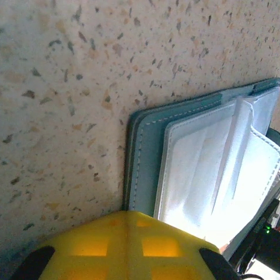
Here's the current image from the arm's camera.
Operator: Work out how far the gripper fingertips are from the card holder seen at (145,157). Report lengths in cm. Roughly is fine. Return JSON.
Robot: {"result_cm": 3}
